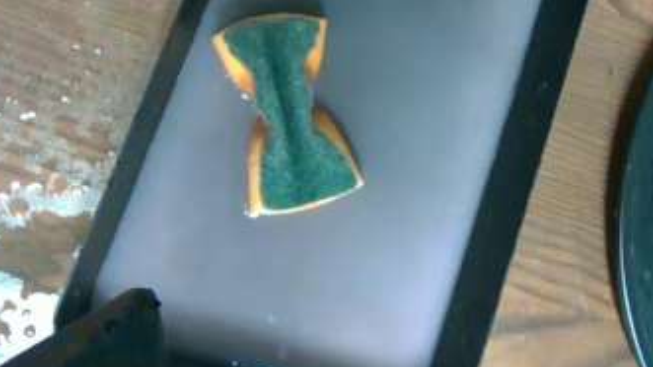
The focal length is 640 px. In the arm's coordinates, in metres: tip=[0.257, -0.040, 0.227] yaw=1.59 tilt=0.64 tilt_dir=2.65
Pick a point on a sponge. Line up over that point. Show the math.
Sponge: pixel (302, 166)
Spot straight below the gripper: (254, 210)
Error right in the image: about 0.020 m
Error up in the image: about 0.021 m
Image right, in the arm's axes = (cos(yaw), sin(yaw)) = (cos(1.59), sin(1.59)) = (-0.019, 1.000)
Image up, in the arm's axes = (-sin(yaw), cos(yaw)) = (-1.000, -0.019)
Move = error right * image right + error up * image up = 0.020 * (-0.019, 1.000) + 0.021 * (-1.000, -0.019) = (-0.021, 0.020) m
Target = tip + move = (0.257, -0.040) + (-0.021, 0.020) = (0.236, -0.020) m
Distance to move = sqrt((-0.021)^2 + 0.020^2) = 0.029 m
Lined up before the move (within 0.02 m)? 0.029 >= 0.02, so no
